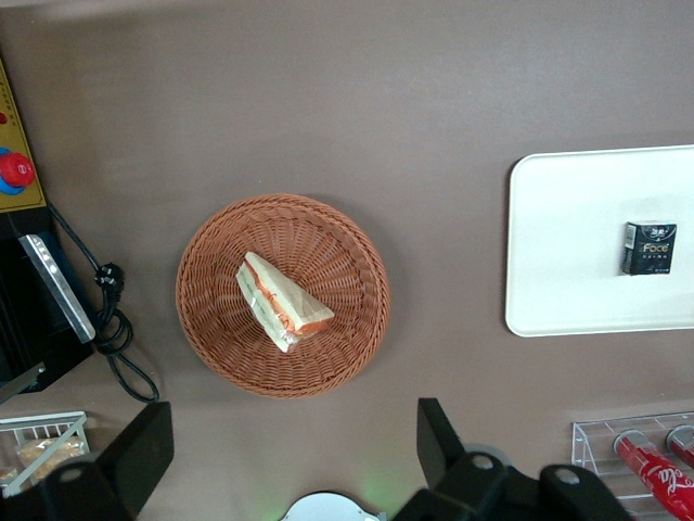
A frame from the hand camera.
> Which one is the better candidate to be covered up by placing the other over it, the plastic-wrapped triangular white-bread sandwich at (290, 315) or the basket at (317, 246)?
The plastic-wrapped triangular white-bread sandwich
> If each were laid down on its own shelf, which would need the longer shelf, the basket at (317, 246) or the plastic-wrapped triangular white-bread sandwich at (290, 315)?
The basket
